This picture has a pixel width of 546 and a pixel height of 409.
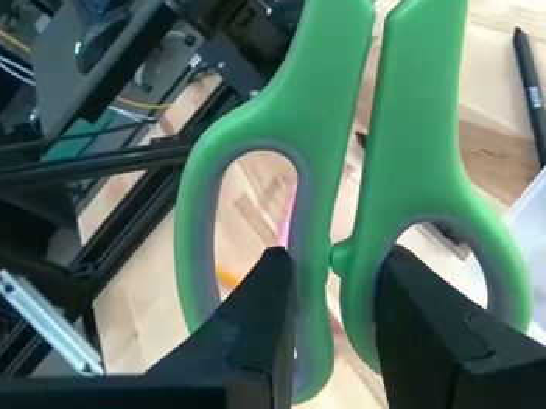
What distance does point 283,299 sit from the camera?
0.08m

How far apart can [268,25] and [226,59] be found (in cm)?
8.6

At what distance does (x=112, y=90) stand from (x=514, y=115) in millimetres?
668

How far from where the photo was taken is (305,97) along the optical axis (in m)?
0.09

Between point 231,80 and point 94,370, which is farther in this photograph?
point 231,80

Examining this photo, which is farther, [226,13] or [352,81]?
[226,13]

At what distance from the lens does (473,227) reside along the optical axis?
0.311 feet

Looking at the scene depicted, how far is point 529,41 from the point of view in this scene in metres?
0.35

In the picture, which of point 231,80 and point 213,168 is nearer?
point 213,168

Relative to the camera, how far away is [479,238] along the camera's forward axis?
96 millimetres

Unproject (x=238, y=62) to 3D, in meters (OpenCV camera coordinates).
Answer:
(-0.038, -0.160, 0.563)

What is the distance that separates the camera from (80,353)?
53.3 cm

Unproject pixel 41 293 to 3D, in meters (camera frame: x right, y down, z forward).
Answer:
(-0.257, 0.098, 0.568)

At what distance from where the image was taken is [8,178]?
47.9cm

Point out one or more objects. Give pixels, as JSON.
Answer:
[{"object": "green-handled scissors", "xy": [343, 150]}]

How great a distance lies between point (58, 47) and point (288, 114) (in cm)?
109.9

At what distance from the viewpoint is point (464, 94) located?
37.2 centimetres
